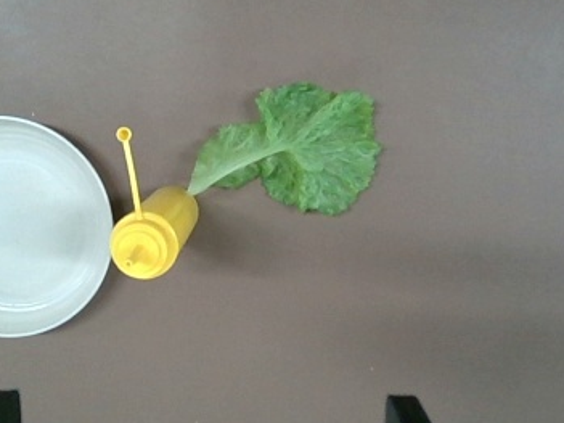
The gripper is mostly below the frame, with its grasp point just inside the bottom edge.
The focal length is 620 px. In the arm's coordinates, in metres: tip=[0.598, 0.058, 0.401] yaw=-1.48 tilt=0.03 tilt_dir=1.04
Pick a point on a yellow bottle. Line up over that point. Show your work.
Yellow bottle: at (147, 240)
Spot straight below the gripper: (245, 205)
Offset right in the picture ≈ -0.062 m
Offset up in the picture ≈ -0.002 m
Picture right, in the arm's axes = (cos(yaw), sin(yaw)) = (cos(-1.48), sin(-1.48)) = (0.091, -0.996)
Picture up, in the arm's axes = (-sin(yaw), cos(yaw)) = (0.996, 0.091)
Move = offset right × picture right + offset up × picture up = -0.062 × (0.091, -0.996) + (-0.002) × (0.996, 0.091) = (-0.008, 0.062) m
Target = tip + move = (0.598, 0.058) + (-0.008, 0.062) = (0.590, 0.120) m
Distance to move = √((-0.008)² + 0.062²) = 0.063 m
Lined up before the move (within 0.02 m)? 0.063 ≥ 0.02, so no
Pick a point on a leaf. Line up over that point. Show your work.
Leaf: at (312, 148)
Spot straight below the gripper: (245, 205)
Offset right in the picture ≈ 0.059 m
Offset up in the picture ≈ 0.051 m
Picture right, in the arm's axes = (cos(yaw), sin(yaw)) = (cos(-1.48), sin(-1.48)) = (0.091, -0.996)
Picture up, in the arm's axes = (-sin(yaw), cos(yaw)) = (0.996, 0.091)
Move = offset right × picture right + offset up × picture up = 0.059 × (0.091, -0.996) + 0.051 × (0.996, 0.091) = (0.056, -0.054) m
Target = tip + move = (0.598, 0.058) + (0.056, -0.054) = (0.654, 0.004) m
Distance to move = √(0.056² + (-0.054)²) = 0.078 m
Lined up before the move (within 0.02 m)? 0.078 ≥ 0.02, so no
